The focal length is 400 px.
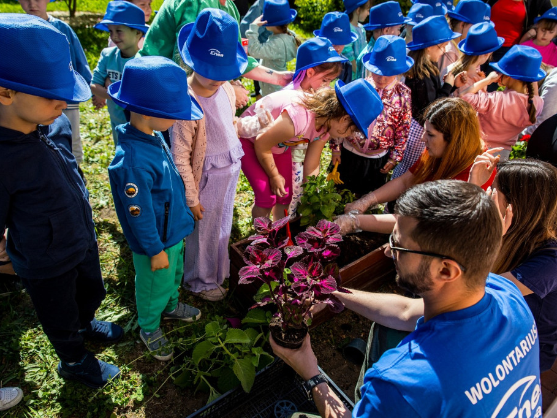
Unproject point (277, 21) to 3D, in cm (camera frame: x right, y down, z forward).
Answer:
(-1, -218, 460)

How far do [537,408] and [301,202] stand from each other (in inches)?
75.0

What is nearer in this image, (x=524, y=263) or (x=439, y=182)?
(x=439, y=182)

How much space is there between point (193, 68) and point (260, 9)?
386 cm

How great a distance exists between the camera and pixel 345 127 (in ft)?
9.08

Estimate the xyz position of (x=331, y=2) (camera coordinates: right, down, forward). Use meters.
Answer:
(1.43, -5.60, 10.70)

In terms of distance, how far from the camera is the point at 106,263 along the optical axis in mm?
3389

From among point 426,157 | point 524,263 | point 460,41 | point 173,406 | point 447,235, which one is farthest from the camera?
point 460,41

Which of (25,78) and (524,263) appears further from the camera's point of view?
(524,263)

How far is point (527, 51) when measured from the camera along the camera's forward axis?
11.4 ft

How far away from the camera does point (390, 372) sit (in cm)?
130

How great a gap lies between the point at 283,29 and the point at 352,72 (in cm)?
113

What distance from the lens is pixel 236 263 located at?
2797mm

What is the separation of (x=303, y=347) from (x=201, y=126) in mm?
1425

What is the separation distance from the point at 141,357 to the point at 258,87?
4325 mm

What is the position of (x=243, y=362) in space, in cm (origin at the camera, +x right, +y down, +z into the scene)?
(-19, 82, 213)

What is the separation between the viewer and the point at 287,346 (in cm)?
186

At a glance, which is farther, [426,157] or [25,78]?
[426,157]

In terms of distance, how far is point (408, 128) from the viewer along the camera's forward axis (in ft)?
11.5

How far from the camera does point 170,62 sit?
203cm

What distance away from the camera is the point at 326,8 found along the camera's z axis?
1069 cm

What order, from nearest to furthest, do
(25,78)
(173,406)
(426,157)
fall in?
(25,78) < (173,406) < (426,157)

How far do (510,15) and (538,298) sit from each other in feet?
19.0
